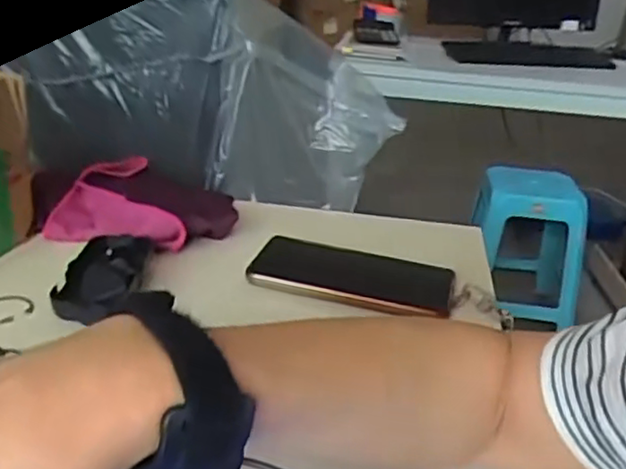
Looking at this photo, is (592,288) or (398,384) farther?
(592,288)

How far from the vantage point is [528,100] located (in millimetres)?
1640

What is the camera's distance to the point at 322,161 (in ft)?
2.919

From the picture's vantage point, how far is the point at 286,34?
80.0 centimetres

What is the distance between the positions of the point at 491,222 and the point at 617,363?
69.68 inches

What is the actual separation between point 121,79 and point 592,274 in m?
1.798

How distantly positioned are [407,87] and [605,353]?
55.68 inches

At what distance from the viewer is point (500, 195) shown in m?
1.920

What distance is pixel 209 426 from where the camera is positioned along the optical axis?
0.221 meters

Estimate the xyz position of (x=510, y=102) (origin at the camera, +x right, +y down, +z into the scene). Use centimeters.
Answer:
(50.0, -33.4, 165.5)

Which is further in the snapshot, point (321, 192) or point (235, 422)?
point (321, 192)

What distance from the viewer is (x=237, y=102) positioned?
812 millimetres

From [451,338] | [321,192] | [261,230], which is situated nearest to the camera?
[451,338]

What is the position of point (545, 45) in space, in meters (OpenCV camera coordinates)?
(0.684, -0.556, 1.923)

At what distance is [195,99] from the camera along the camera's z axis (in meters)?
0.807

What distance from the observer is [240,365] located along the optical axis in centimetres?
23.6

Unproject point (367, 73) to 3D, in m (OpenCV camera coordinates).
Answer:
(0.133, -0.391, 1.592)

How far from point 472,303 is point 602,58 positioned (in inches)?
64.24

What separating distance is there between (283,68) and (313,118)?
86 mm

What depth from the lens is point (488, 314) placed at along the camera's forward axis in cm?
51.5

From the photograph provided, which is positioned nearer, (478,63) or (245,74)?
(245,74)

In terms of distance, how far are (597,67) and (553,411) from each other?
1.806 meters

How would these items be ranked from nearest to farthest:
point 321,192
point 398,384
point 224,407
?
point 224,407, point 398,384, point 321,192
